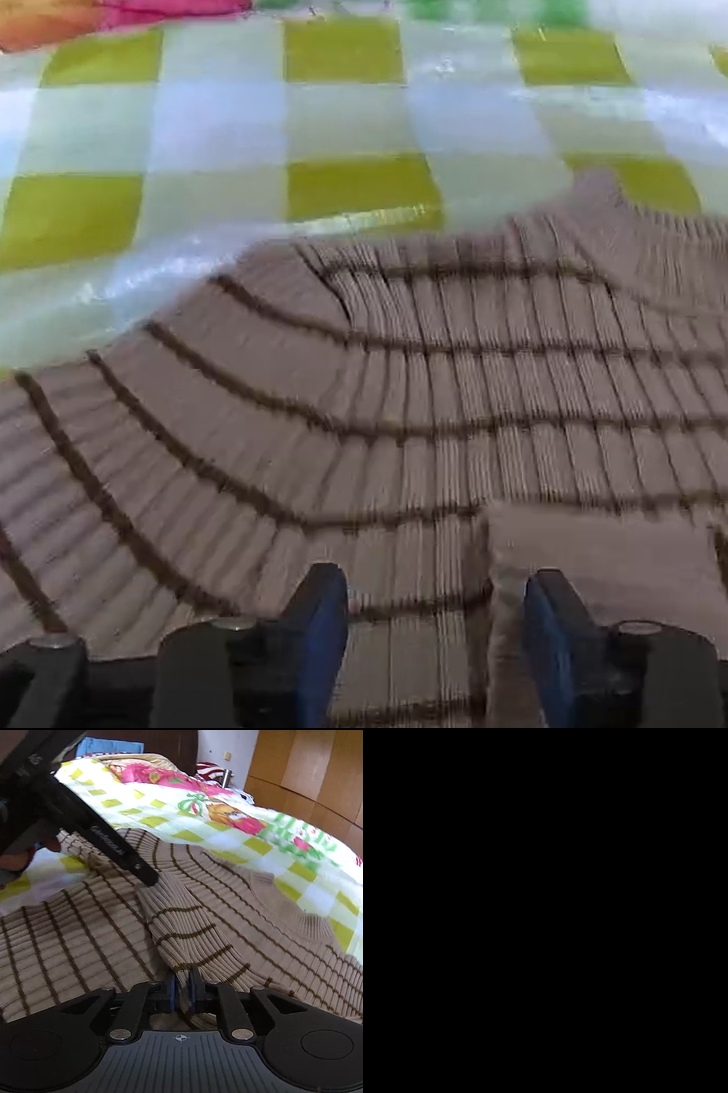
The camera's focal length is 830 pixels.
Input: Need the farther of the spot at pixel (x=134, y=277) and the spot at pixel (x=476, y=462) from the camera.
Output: The spot at pixel (x=134, y=277), by depth.
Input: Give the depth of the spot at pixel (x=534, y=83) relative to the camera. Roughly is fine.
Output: 36 cm, roughly.
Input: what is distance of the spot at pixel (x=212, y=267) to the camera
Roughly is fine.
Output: About 26 cm from the camera.
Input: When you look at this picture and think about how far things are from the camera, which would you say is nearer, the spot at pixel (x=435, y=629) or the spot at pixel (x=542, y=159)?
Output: I'd say the spot at pixel (x=435, y=629).
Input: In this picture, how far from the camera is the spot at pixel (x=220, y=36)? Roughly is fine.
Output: The depth is 37 cm.
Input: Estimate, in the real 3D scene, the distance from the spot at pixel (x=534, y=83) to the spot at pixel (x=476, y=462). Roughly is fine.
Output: Straight line: 22 cm.
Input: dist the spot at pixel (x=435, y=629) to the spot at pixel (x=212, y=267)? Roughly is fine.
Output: Close to 14 cm.
